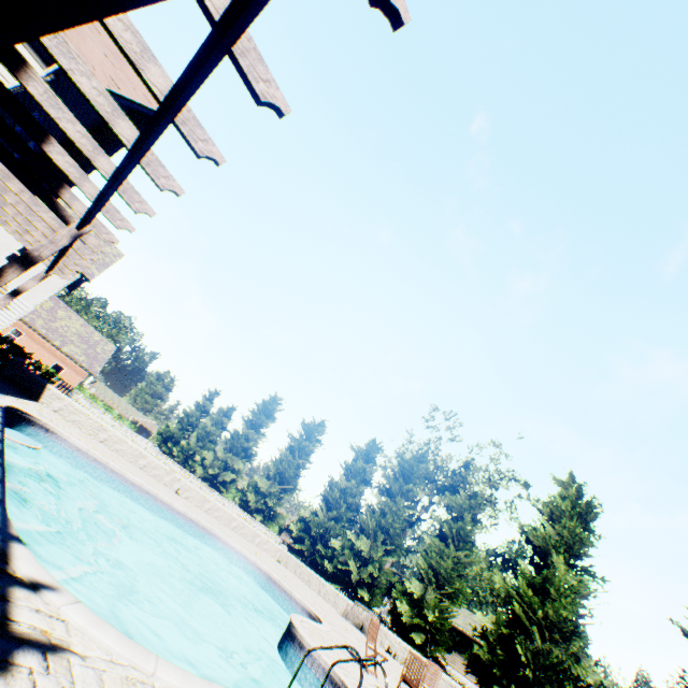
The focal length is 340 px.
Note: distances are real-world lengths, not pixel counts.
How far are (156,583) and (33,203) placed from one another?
582 inches

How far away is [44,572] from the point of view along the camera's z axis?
3316 mm

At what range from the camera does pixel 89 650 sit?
2.81 meters

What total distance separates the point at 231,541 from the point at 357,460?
14837 mm

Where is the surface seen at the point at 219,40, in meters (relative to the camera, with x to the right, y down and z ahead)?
(-0.54, -1.33, 1.51)

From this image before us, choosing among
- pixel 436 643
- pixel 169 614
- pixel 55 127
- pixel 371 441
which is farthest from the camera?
pixel 371 441

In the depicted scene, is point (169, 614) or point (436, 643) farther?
point (436, 643)

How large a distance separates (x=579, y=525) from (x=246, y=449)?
32075mm

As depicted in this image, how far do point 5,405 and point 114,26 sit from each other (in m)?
12.0

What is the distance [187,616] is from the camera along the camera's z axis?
12.9 metres

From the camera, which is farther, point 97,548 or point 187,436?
point 187,436

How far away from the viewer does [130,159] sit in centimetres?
256

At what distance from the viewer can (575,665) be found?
16.6m

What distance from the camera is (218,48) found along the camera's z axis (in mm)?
1560

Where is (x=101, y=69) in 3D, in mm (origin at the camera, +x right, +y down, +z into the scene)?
(-6584, -7460, 9344)

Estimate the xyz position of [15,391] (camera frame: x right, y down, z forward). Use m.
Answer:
(-13.06, 1.90, 13.68)

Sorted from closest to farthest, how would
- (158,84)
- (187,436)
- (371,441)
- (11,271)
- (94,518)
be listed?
(158,84)
(11,271)
(94,518)
(371,441)
(187,436)

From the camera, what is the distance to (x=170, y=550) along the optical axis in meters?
14.9

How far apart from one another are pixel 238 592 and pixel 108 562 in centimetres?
590

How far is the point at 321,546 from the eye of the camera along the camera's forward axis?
26453 millimetres

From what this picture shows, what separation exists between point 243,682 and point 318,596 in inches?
427

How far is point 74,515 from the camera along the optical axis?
12.0m

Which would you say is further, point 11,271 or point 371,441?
point 371,441
